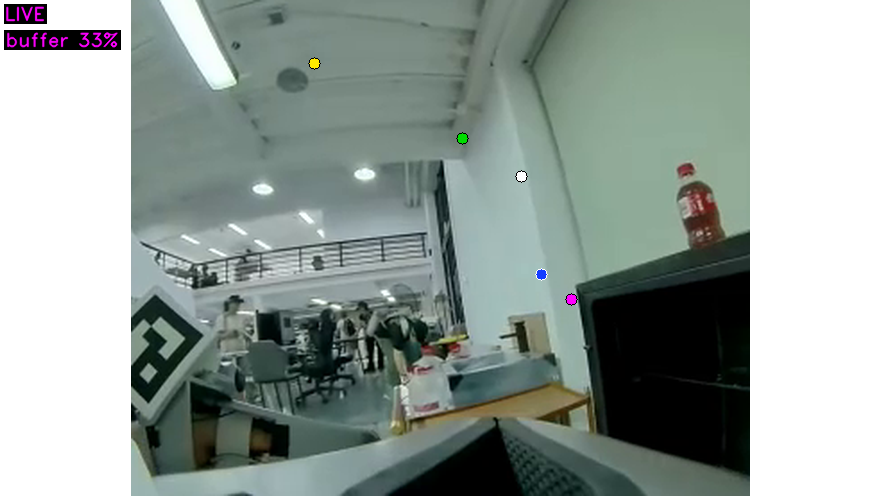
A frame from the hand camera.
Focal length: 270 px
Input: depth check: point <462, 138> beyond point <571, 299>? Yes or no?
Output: Yes
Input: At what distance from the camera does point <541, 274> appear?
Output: 1.21 metres
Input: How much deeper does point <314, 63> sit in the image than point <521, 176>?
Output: 0.37 metres
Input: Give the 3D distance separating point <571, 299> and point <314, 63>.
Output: 2.23 metres
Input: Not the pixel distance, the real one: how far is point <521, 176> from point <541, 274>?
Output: 0.53 metres
